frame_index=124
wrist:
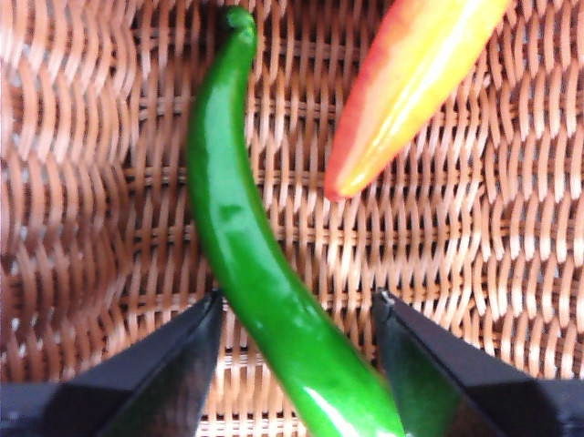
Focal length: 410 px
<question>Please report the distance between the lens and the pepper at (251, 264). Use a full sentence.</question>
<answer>The picture puts the pepper at (251, 264) at a depth of 11.8 centimeters.</answer>
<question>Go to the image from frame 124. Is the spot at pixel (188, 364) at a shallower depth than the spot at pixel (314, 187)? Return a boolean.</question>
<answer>True</answer>
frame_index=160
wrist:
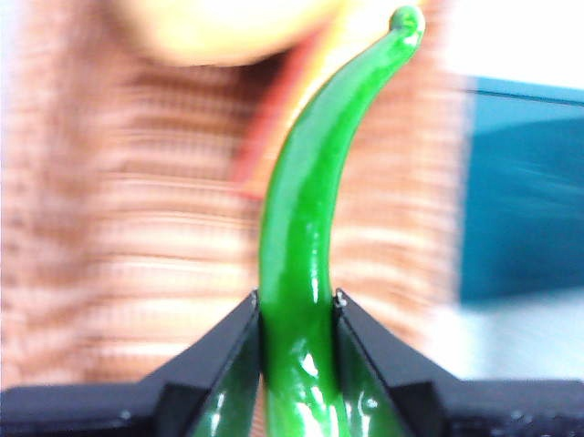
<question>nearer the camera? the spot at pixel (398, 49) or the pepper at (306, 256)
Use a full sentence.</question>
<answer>Comparing the spot at pixel (398, 49) and the pepper at (306, 256), the smaller distance from the camera belongs to the pepper at (306, 256).</answer>
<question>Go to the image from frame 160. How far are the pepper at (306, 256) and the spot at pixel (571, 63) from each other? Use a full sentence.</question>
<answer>In the real scene, the pepper at (306, 256) and the spot at pixel (571, 63) are separated by 33.6 centimeters, point to point.</answer>
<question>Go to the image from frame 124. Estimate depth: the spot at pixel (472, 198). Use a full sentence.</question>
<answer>Relative to the camera, the spot at pixel (472, 198) sits at a depth of 15.9 centimeters.</answer>
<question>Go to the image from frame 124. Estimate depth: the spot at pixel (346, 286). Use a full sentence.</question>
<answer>Along the camera's viewing axis, the spot at pixel (346, 286) is 15.4 centimeters out.</answer>
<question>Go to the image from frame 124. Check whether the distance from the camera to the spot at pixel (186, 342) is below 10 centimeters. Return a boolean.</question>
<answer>True</answer>
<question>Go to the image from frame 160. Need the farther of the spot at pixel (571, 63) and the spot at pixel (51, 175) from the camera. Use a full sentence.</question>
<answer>From the camera's viewpoint, the farther of the spot at pixel (571, 63) and the spot at pixel (51, 175) is the spot at pixel (571, 63).</answer>
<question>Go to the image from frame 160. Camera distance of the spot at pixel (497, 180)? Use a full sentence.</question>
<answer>The camera is separated from the spot at pixel (497, 180) by 29.6 centimeters.</answer>
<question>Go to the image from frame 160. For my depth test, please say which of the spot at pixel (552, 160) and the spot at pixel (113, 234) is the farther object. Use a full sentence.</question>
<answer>As for the spot at pixel (552, 160) and the spot at pixel (113, 234), the farther away is the spot at pixel (552, 160).</answer>
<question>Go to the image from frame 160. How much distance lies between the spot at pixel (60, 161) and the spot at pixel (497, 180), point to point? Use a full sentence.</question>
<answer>From the spot at pixel (60, 161) to the spot at pixel (497, 180) it is 27.0 centimeters.</answer>
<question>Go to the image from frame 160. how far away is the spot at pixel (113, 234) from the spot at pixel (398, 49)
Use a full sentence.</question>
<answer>The distance separating the spot at pixel (398, 49) and the spot at pixel (113, 234) is roughly 15.8 centimeters.</answer>
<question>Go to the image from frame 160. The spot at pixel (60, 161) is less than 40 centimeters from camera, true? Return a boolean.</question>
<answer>True</answer>
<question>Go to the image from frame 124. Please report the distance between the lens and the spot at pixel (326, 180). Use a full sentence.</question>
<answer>In camera coordinates, the spot at pixel (326, 180) has a depth of 14.0 centimeters.</answer>
